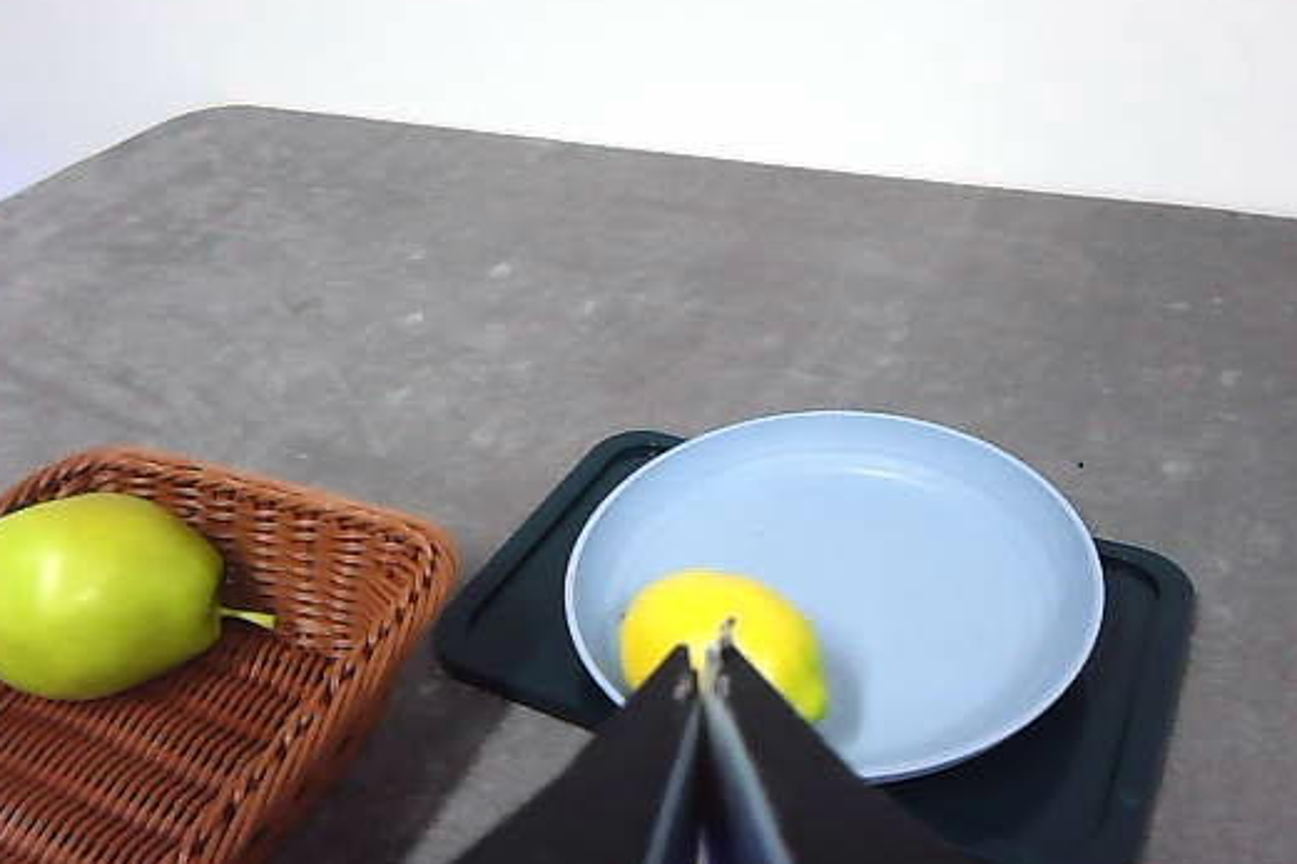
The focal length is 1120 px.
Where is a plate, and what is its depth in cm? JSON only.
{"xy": [934, 549], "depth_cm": 45.5}
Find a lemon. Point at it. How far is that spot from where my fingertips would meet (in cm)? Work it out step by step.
Where the fingertips would meet: pixel (713, 726), depth ~ 12.3 cm
Lemon: pixel (760, 623), depth ~ 36.5 cm
Ahead = object depth - fingertip depth = 36.5 - 12.3 = 24.2 cm
Right of the fingertips ~ 1.7 cm
Down from the fingertips ~ 2.5 cm
Total distance = sqrt(ahead**2 + right**2 + down**2) = sqrt(24.2**2 + 1.7**2 + 2.5**2) = 24.4 cm
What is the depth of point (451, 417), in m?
0.583
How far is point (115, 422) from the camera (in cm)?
60.5
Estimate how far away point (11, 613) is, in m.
0.385
